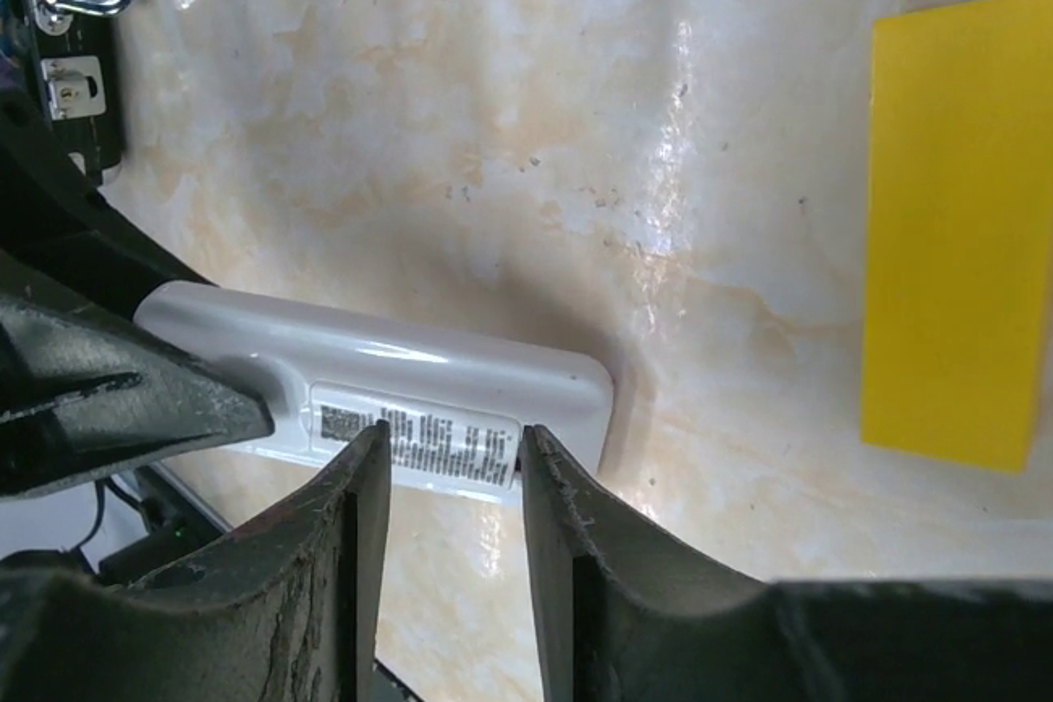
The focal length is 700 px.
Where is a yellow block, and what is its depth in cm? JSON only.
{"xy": [976, 62], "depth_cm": 10.0}
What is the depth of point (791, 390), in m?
0.153
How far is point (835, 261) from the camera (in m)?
0.136
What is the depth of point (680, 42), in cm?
14.3
